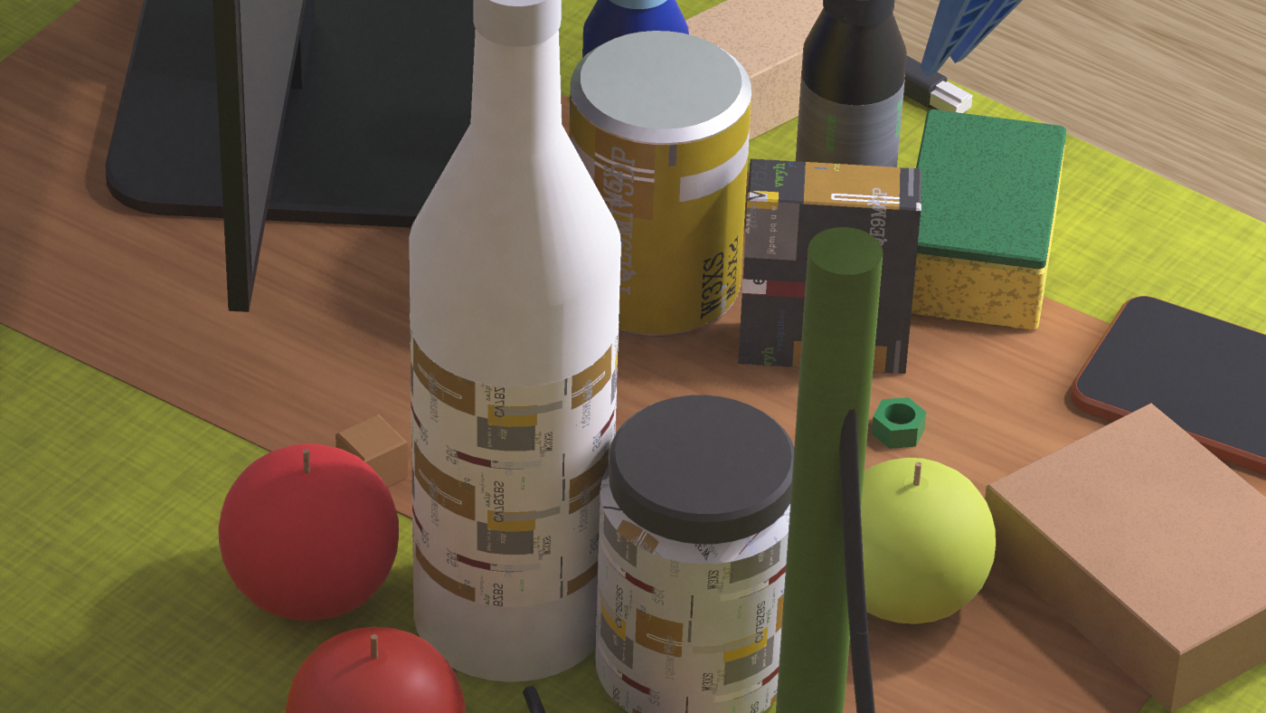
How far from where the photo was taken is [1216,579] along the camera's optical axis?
1575 millimetres

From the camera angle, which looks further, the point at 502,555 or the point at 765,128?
the point at 765,128

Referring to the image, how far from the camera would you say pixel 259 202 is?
1.596 meters

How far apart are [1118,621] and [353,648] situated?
0.972ft

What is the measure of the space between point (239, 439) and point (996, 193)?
336 mm

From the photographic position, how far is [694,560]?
1.487 meters

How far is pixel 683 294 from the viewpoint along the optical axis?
1.706 metres

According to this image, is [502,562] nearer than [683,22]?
Yes

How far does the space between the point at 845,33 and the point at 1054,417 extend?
0.182m

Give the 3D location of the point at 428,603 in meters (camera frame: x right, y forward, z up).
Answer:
(-0.078, 1.566, -0.094)

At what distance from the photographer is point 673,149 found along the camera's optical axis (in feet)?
5.426

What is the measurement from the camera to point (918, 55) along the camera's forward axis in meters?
2.950

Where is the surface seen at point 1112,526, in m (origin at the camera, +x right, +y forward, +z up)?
(0.186, 1.596, -0.066)

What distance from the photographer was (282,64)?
1.651 m

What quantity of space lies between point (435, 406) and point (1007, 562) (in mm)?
261

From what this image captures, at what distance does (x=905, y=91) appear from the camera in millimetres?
1851

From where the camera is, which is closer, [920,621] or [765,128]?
[920,621]
